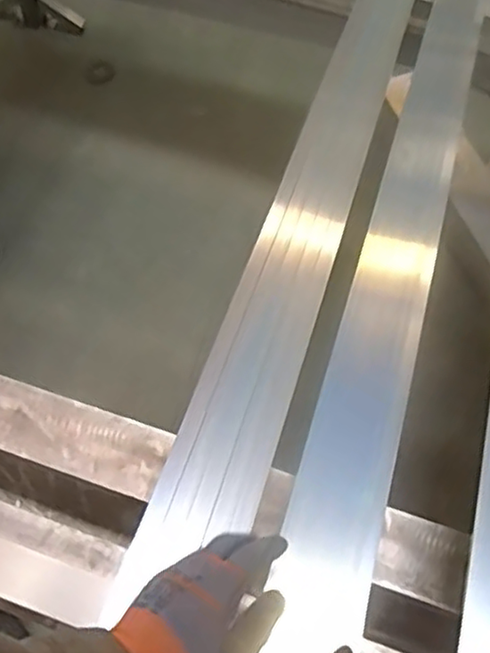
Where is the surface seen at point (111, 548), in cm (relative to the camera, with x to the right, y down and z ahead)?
(-14.7, 24.4, 71.6)

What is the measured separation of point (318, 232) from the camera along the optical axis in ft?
2.726

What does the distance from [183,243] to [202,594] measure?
1.382 m

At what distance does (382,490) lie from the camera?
68.0 centimetres

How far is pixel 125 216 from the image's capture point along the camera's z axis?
71.99 inches

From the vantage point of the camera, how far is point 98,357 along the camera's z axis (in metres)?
1.678

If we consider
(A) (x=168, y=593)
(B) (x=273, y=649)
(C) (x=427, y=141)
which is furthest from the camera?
(C) (x=427, y=141)

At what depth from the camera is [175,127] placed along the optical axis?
6.877ft

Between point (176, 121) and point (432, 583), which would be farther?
point (176, 121)

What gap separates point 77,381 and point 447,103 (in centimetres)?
110.0

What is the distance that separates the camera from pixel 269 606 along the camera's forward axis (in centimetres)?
52.3

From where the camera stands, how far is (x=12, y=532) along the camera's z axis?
2.363 ft

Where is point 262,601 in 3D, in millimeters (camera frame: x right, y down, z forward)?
(14, 219, 522)

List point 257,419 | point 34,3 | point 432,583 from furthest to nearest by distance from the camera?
point 34,3 → point 432,583 → point 257,419

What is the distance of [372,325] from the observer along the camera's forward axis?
770mm

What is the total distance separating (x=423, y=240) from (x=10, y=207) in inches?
51.17

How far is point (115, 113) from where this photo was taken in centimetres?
208.4

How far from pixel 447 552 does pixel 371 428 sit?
0.932ft

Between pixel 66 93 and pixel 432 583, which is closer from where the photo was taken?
pixel 432 583

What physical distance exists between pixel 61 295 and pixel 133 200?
35.1 cm

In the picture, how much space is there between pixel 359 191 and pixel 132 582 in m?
0.574

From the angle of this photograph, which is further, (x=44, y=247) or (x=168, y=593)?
(x=44, y=247)

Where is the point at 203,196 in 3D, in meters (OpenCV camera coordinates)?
(-0.123, -0.386, 1.893)
